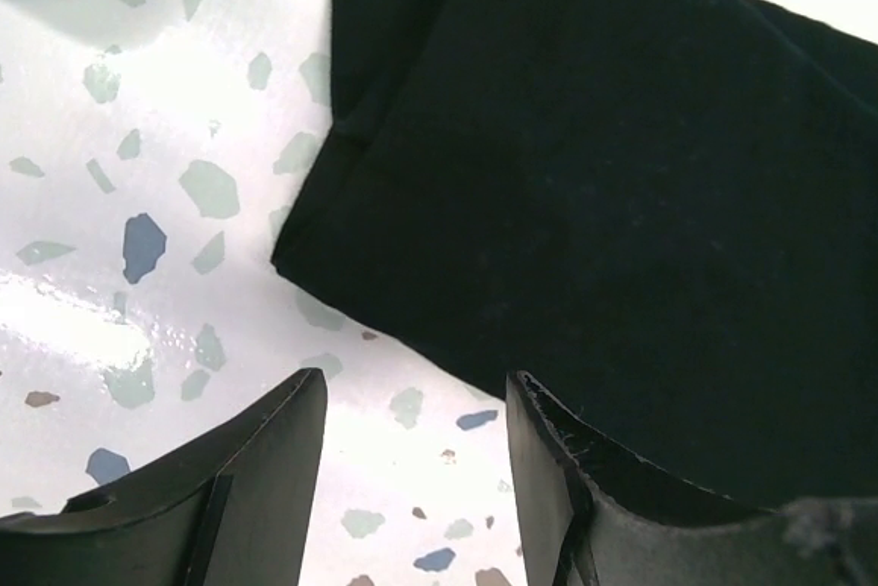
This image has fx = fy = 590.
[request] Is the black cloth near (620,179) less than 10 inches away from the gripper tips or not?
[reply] Yes.
